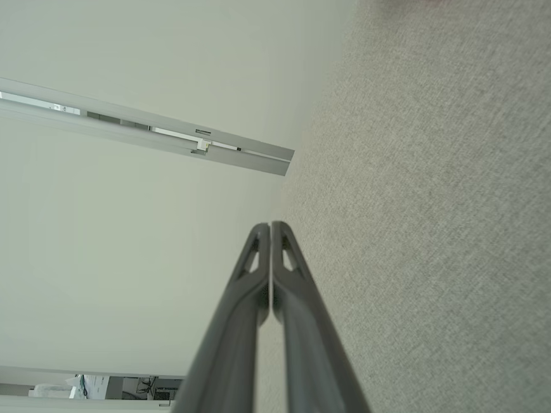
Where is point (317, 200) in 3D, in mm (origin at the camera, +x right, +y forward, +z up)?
(46, 347, 7)

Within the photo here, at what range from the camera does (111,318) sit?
3.319ft

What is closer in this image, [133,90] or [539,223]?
[539,223]

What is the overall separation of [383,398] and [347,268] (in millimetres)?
94

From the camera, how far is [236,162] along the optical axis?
2.575 feet

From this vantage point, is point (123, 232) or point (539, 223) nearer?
point (539, 223)

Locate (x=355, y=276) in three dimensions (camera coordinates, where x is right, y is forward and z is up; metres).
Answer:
(0.063, 0.251, -0.056)

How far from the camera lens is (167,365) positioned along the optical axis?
1.19m

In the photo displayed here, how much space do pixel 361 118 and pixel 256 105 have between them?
1.499 feet

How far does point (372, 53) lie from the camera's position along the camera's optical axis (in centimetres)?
30.8

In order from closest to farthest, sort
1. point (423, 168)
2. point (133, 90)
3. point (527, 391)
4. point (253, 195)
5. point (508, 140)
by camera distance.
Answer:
point (527, 391)
point (508, 140)
point (423, 168)
point (133, 90)
point (253, 195)

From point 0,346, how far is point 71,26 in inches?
43.90

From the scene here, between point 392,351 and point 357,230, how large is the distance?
0.10 meters

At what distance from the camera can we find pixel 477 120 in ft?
0.57

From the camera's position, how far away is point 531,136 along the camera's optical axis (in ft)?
0.48

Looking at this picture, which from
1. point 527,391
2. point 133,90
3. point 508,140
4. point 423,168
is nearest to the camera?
point 527,391

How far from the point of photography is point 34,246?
2.693ft

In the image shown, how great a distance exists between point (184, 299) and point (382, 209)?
91.6cm

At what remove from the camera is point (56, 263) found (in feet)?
2.82

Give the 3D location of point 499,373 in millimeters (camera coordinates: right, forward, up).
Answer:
(100, 141, -75)

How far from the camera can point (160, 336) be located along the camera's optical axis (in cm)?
109.6

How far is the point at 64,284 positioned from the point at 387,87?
1.03 m

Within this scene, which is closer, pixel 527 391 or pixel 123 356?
pixel 527 391
